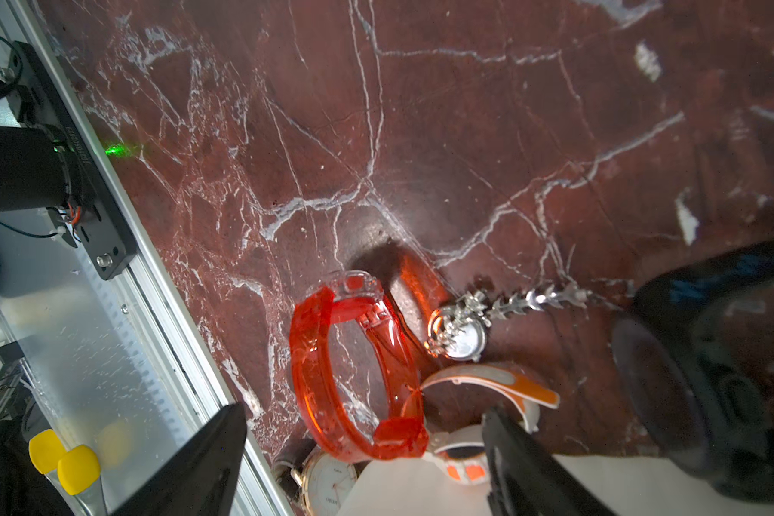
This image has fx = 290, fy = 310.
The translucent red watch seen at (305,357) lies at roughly 113 millimeters from the camera.
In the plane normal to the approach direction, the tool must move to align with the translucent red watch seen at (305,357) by 21 millimeters to the left and 4 millimeters up.
